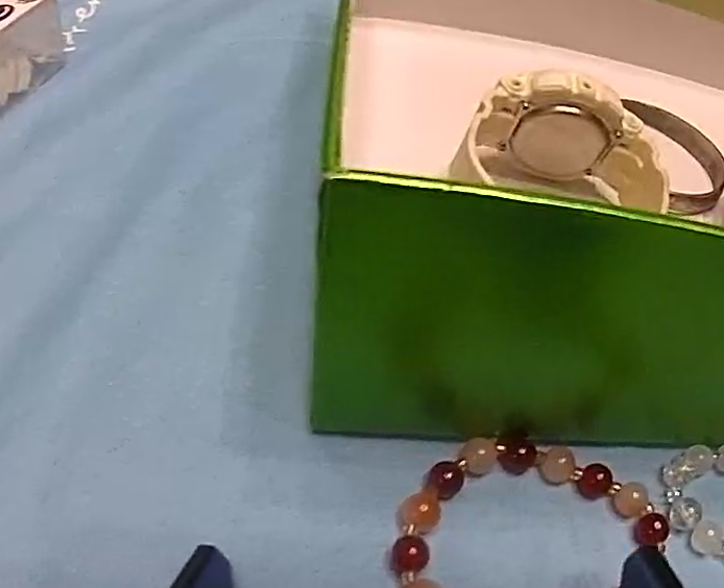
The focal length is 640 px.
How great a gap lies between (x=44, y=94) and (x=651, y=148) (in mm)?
215

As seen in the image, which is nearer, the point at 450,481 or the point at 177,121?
the point at 450,481

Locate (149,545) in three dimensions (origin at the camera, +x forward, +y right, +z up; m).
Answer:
(0.121, -0.045, -0.051)

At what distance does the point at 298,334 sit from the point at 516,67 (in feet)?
0.547

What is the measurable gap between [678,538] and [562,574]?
3.3 centimetres

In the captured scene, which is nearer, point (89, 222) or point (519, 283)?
point (519, 283)

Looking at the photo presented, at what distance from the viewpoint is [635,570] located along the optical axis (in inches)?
3.92

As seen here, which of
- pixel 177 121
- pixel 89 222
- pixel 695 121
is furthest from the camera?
pixel 695 121

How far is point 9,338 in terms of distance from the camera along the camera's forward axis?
0.490 ft

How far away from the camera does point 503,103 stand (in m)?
0.179

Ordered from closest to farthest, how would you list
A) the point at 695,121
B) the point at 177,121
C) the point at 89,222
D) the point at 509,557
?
the point at 509,557 → the point at 89,222 → the point at 177,121 → the point at 695,121

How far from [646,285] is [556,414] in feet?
0.145

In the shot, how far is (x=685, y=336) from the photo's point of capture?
110 mm

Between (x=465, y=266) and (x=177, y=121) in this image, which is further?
(x=177, y=121)

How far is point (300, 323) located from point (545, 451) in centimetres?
6.7

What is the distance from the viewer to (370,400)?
0.130 metres

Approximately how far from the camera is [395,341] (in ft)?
0.374

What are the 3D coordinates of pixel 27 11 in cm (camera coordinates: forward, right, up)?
(20.8, -13.0, 11.3)

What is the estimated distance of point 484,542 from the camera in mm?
129

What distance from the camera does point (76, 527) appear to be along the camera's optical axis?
4.78 inches

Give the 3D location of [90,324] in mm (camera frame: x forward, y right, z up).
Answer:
(154, -70, -6)

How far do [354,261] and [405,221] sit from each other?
0.037ft

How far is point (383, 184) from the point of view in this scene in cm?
8.7
